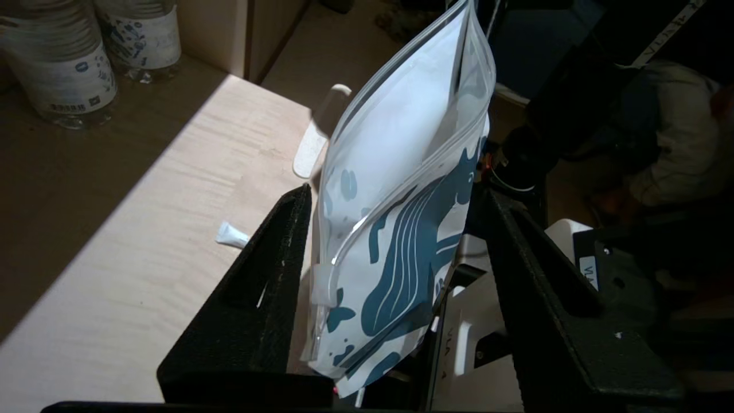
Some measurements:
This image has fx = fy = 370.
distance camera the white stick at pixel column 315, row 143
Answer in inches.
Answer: around 17 inches
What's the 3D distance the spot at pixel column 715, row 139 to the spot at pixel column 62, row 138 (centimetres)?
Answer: around 180 centimetres
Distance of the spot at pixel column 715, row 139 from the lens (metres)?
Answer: around 1.31 metres
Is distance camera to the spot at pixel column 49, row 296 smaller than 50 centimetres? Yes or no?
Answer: yes
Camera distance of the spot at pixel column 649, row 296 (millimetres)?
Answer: around 253 millimetres
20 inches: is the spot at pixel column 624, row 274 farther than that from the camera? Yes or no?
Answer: no
